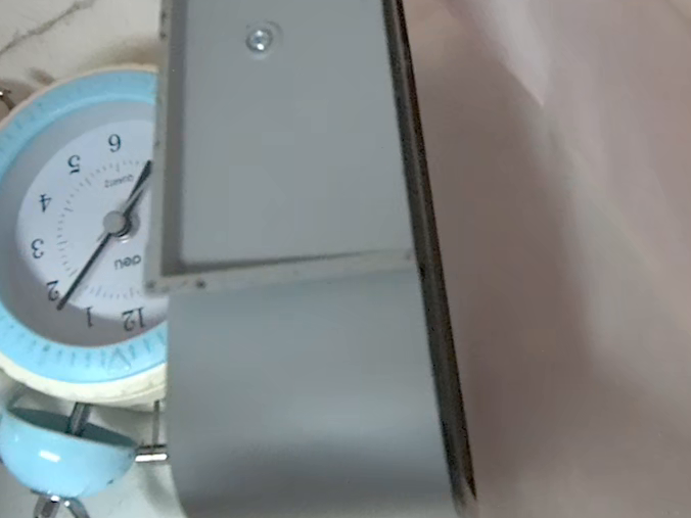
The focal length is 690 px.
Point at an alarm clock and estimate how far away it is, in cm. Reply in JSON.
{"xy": [70, 235], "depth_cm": 17.6}
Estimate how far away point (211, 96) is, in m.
0.12
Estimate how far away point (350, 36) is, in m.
0.12
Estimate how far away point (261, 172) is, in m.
0.11
